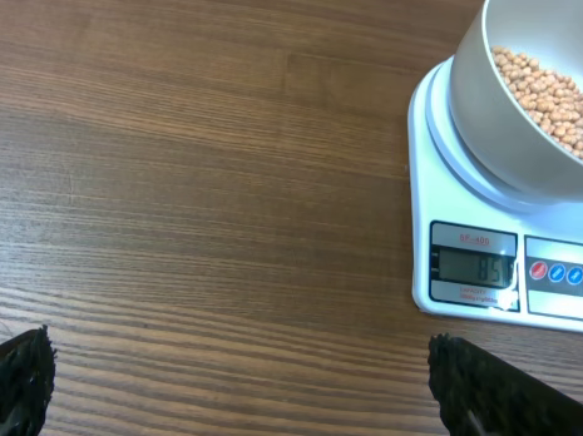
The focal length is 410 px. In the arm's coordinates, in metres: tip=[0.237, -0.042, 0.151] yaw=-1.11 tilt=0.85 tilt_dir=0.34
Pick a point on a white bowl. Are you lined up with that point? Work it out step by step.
White bowl: pixel (578, 26)
Where the gripper would land if it went straight down: (212, 366)
Gap right in the picture ≈ 0.256 m
Gap up in the picture ≈ 0.236 m
Picture right, in the arm's axes = (cos(yaw), sin(yaw)) = (cos(-1.11), sin(-1.11)) = (0.445, -0.896)
Picture up, in the arm's axes = (-sin(yaw), cos(yaw)) = (0.896, 0.445)
Move = gap right × picture right + gap up × picture up = 0.256 × (0.445, -0.896) + 0.236 × (0.896, 0.445) = (0.325, -0.124) m
Goal = tip + move = (0.237, -0.042) + (0.325, -0.124) = (0.562, -0.166) m
Length of the move = √(0.325² + (-0.124)²) = 0.348 m
Lined up (within 0.02 m)? 0.348 ≥ 0.02, so no
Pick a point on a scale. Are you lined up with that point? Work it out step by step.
Scale: pixel (514, 249)
Where the gripper would land if it went straight down: (212, 366)
Gap right in the picture ≈ 0.207 m
Gap up in the picture ≈ 0.078 m
Picture right, in the arm's axes = (cos(yaw), sin(yaw)) = (cos(-1.11), sin(-1.11)) = (0.445, -0.896)
Picture up, in the arm's axes = (-sin(yaw), cos(yaw)) = (0.896, 0.445)
Move = gap right × picture right + gap up × picture up = 0.207 × (0.445, -0.896) + 0.078 × (0.896, 0.445) = (0.162, -0.151) m
Goal = tip + move = (0.237, -0.042) + (0.162, -0.151) = (0.399, -0.193) m
Length of the move = √(0.162² + (-0.151)²) = 0.221 m
Lined up (within 0.02 m)? 0.221 ≥ 0.02, so no
